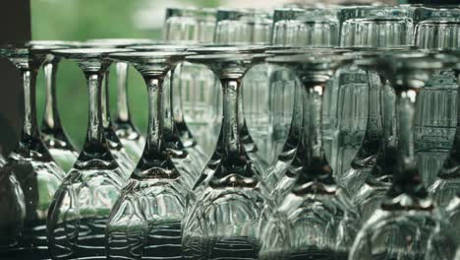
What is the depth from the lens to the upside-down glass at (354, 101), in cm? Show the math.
Opposite edges: (372, 7), (366, 171)
True size across the view ≈ 14.0 cm
Size in the image = sqrt((372 - 366)^2 + (171 - 7)^2) = 164 px
Focal length ≈ 1730 px
Depth = focal length * true size / size in the image = 1730 * 14.0 / 164 = 147.7 cm
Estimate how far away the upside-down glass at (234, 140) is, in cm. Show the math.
Opposite edges: (238, 46), (246, 197)
True size across the view ≈ 11.6 cm
Size in the image = sqrt((246 - 238)^2 + (197 - 46)^2) = 151 px
Depth = focal length * true size / size in the image = 1730 * 11.6 / 151 = 132.9 cm
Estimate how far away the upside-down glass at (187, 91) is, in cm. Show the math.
Opposite edges: (189, 8), (192, 150)
True size across the view ≈ 15.5 cm
Size in the image = sqrt((192 - 189)^2 + (150 - 8)^2) = 142 px
Depth = focal length * true size / size in the image = 1730 * 15.5 / 142 = 188.8 cm
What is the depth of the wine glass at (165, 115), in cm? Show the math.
Opposite edges: (170, 49), (184, 178)
True size across the view ≈ 11.0 cm
Size in the image = sqrt((184 - 170)^2 + (178 - 49)^2) = 130 px
Depth = focal length * true size / size in the image = 1730 * 11.0 / 130 = 146.4 cm
